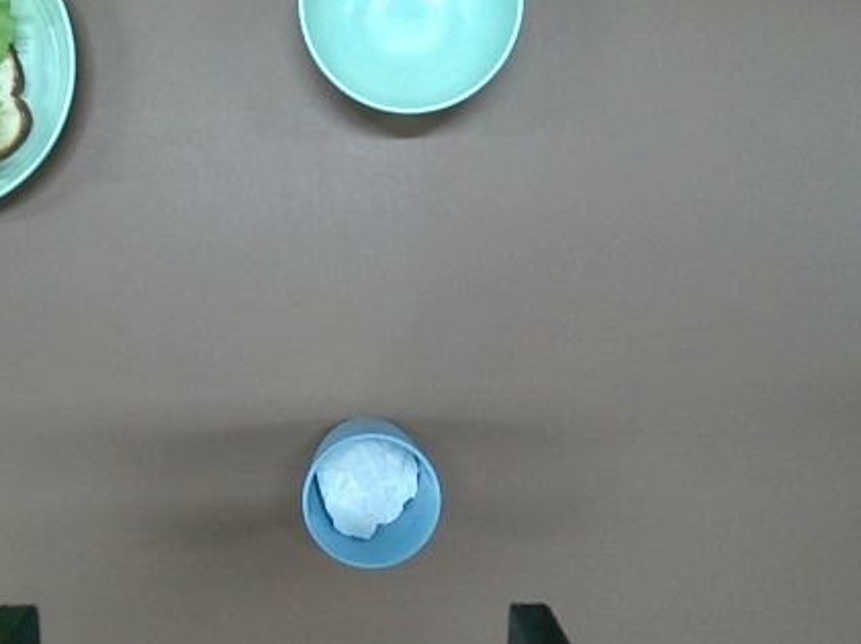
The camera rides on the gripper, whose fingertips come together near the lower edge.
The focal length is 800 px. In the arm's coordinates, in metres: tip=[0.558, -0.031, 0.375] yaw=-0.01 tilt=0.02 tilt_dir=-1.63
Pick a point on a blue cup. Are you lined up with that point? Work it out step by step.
Blue cup: at (405, 536)
Spot straight below the gripper: (313, 349)
Error right in the image ≈ 0.055 m
Error up in the image ≈ -0.103 m
Image right, in the arm's axes = (cos(yaw), sin(yaw)) = (cos(-0.01), sin(-0.01)) = (1.000, -0.010)
Image up, in the arm's axes = (-sin(yaw), cos(yaw)) = (0.010, 1.000)
Move = error right * image right + error up * image up = 0.055 * (1.000, -0.010) + (-0.103) * (0.010, 1.000) = (0.054, -0.104) m
Target = tip + move = (0.558, -0.031) + (0.054, -0.104) = (0.612, -0.135) m
Length of the move = sqrt(0.054^2 + (-0.104)^2) = 0.117 m
Lined up (within 0.02 m)? 0.117 >= 0.02, so no
